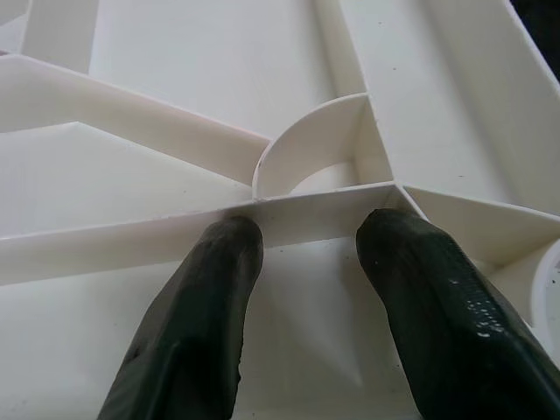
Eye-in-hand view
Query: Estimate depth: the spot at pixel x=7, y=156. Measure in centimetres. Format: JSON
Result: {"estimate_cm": 12.9}
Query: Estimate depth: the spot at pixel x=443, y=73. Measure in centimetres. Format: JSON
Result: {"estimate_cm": 14.3}
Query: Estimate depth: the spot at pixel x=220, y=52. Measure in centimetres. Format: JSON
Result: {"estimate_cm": 15.6}
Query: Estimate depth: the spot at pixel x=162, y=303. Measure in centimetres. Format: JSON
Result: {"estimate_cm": 6.4}
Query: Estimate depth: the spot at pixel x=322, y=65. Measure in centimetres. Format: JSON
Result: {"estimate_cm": 14.8}
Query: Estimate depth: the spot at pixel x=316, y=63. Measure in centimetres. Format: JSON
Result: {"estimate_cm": 14.9}
